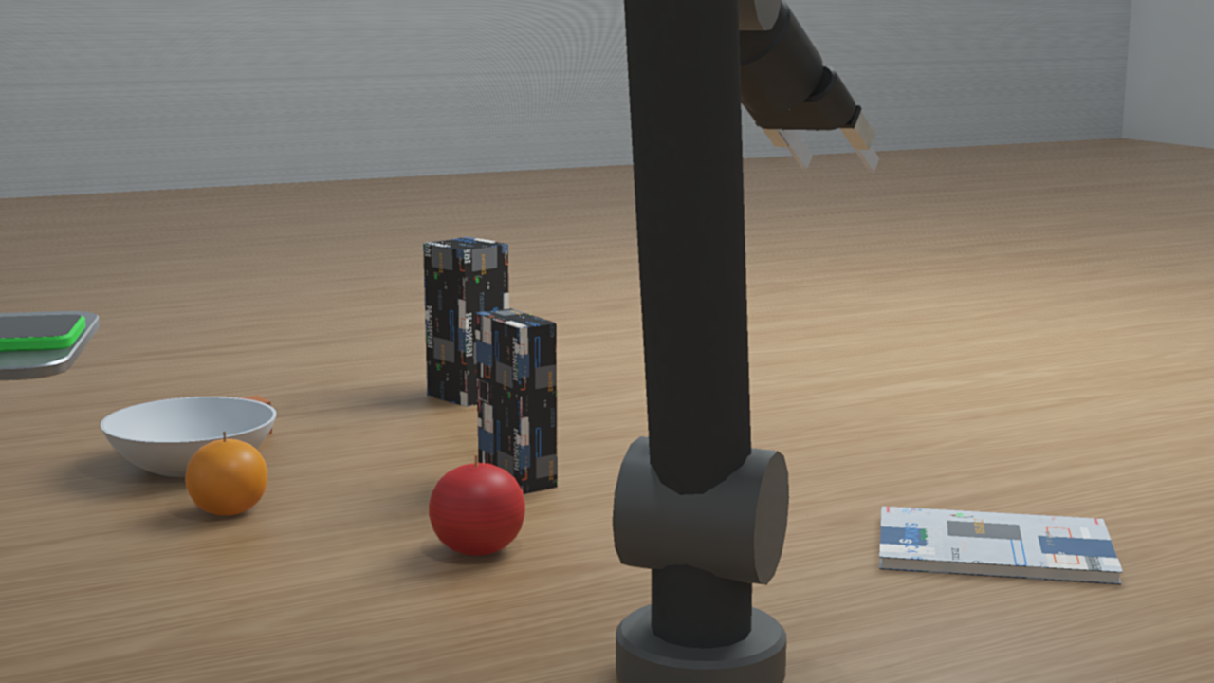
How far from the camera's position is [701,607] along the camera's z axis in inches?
42.14

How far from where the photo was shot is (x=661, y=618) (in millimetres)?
1088

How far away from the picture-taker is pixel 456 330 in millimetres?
1822

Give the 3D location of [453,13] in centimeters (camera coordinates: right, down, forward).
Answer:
(-39.3, -84.2, 405.1)

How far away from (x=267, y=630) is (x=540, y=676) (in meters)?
0.225

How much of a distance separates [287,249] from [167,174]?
40.24 inches

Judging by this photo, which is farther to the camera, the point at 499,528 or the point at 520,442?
the point at 520,442

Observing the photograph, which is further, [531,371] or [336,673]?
[531,371]

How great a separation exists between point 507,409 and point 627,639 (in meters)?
0.461

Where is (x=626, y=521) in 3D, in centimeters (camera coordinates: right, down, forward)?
(1.3, 12.1, 106.3)

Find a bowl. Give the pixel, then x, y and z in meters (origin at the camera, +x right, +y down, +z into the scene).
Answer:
[184, 427], at (-0.446, 0.091, 1.663)

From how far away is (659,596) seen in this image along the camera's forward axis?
1087 mm

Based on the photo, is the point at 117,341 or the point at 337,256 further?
the point at 337,256

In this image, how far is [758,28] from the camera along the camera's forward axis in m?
1.210

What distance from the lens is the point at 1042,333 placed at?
2224 mm

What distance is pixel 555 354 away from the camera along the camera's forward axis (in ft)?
4.941

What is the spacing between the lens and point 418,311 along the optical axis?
2.374 meters

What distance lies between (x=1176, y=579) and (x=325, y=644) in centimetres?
69.0
